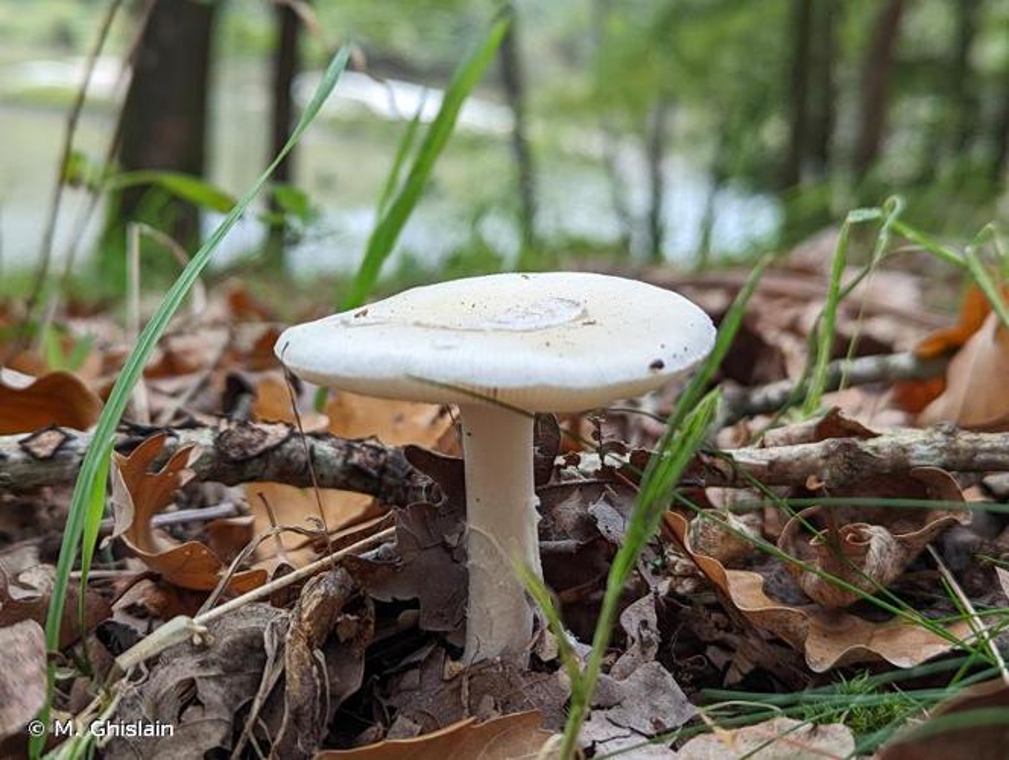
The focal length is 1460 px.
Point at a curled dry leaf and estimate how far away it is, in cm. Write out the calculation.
Pixel: (819, 622)
Edge pixels: (664, 522), (929, 658)
Size in pixels = sqrt((929 - 664)^2 + (658 - 522)^2) = 298 px
True size: about 6.3 cm
Distance from the camera = focal length * true size / size in pixels = 1460 * 6.3 / 298 = 30.9 cm
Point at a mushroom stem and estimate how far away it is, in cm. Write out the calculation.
Pixel: (497, 529)
Edge pixels: (497, 408), (500, 654)
Size in pixels = sqrt((500 - 497)^2 + (654 - 408)^2) = 246 px
True size: about 5.2 cm
Distance from the camera = focal length * true size / size in pixels = 1460 * 5.2 / 246 = 30.9 cm
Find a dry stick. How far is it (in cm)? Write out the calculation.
Pixel: (204, 619)
Edge pixels: (116, 665), (392, 528)
Size in pixels = sqrt((392 - 116)^2 + (665 - 528)^2) = 308 px
True size: about 5.9 cm
Distance from the camera = focal length * true size / size in pixels = 1460 * 5.9 / 308 = 28.0 cm
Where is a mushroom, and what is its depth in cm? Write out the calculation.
Pixel: (503, 394)
Edge pixels: (464, 658), (585, 272)
Size in pixels = sqrt((585 - 464)^2 + (658 - 272)^2) = 405 px
True size: about 7.7 cm
Distance from the camera = focal length * true size / size in pixels = 1460 * 7.7 / 405 = 27.8 cm
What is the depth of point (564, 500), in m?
0.34
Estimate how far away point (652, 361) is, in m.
0.26
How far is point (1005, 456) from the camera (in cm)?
33.2
